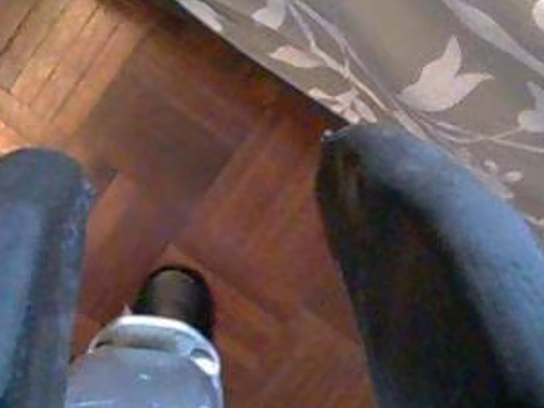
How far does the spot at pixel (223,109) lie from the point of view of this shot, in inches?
about 25.9 inches

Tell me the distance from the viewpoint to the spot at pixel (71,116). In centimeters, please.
about 65.9 centimeters

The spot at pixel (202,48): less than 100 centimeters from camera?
yes

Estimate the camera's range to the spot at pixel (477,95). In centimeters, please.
about 36.5 centimeters

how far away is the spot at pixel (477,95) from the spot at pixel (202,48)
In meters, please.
about 0.339 meters

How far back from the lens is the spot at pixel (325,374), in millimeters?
about 686 millimeters

